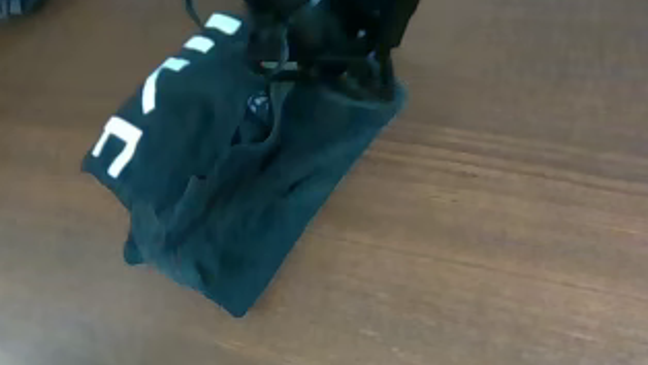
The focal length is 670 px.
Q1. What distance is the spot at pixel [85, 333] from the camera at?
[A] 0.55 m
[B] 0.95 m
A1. [A] 0.55 m

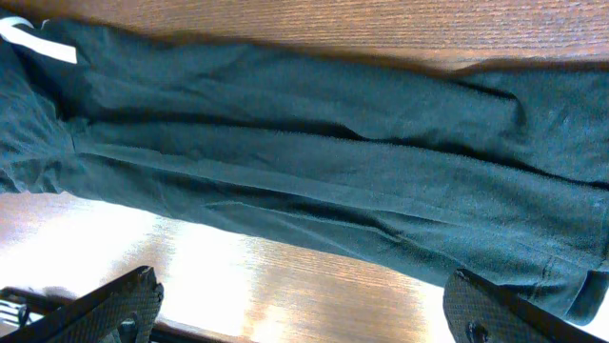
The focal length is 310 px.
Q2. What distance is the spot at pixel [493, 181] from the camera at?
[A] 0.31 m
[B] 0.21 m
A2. [B] 0.21 m

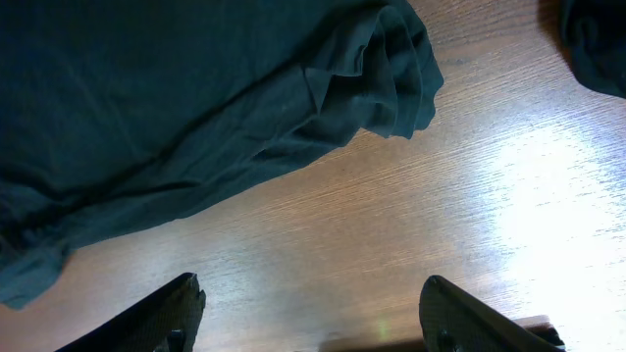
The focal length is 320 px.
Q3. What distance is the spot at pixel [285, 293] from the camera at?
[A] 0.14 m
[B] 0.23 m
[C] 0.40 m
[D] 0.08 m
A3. [C] 0.40 m

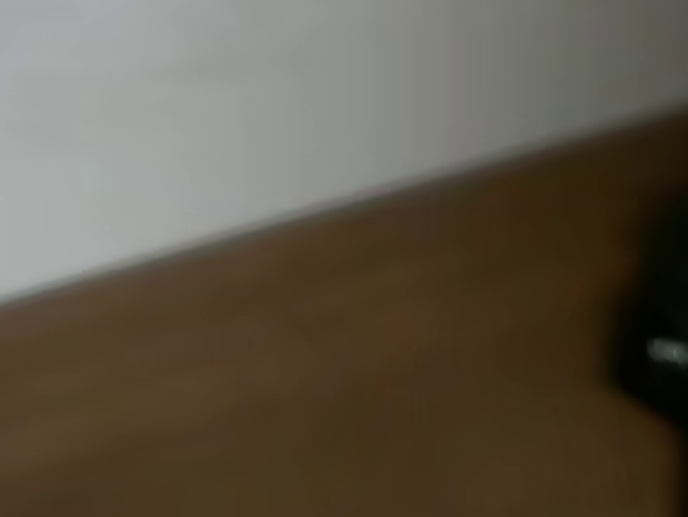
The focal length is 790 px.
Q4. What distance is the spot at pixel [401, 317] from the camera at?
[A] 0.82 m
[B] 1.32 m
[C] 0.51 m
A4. [C] 0.51 m

